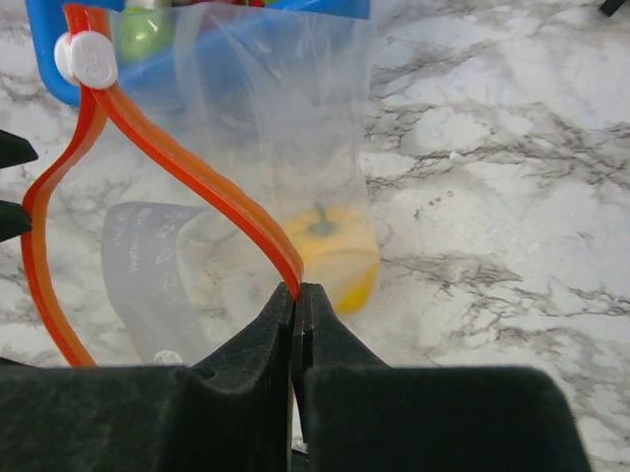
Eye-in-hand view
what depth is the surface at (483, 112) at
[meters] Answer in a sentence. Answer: The surface at (483, 112) is at a depth of 0.40 meters.
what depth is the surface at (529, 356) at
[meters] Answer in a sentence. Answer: The surface at (529, 356) is at a depth of 0.38 meters.
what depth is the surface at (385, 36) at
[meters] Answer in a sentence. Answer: The surface at (385, 36) is at a depth of 0.43 meters.
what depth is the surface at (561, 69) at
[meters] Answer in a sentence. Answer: The surface at (561, 69) is at a depth of 0.39 meters.
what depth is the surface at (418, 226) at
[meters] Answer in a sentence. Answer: The surface at (418, 226) is at a depth of 0.41 meters.
